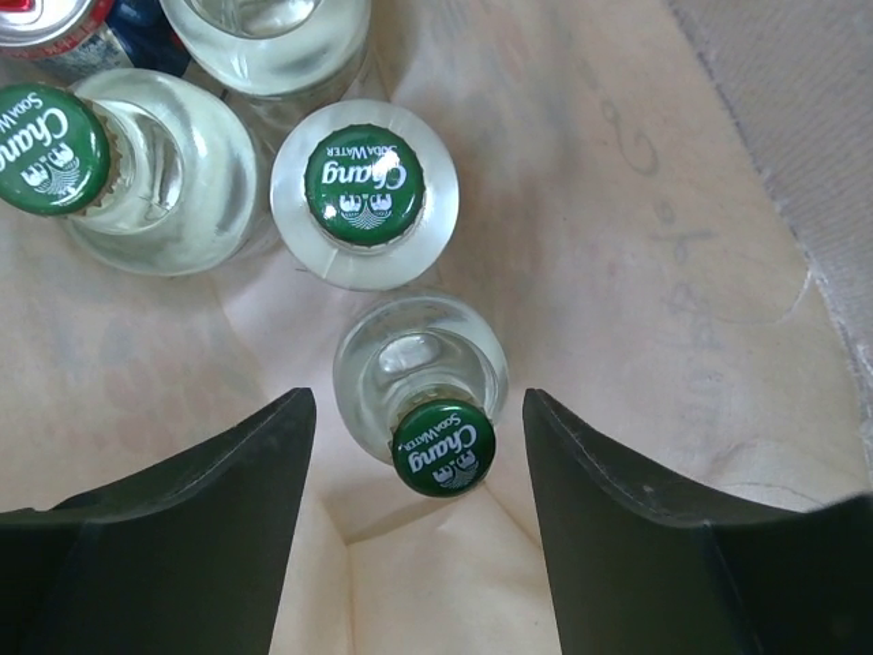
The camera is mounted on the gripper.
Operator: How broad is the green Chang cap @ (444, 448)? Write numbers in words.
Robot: Three centimetres.
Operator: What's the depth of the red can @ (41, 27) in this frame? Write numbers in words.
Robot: Fourteen centimetres.
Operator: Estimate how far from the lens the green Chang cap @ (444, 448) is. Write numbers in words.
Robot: Thirteen centimetres.
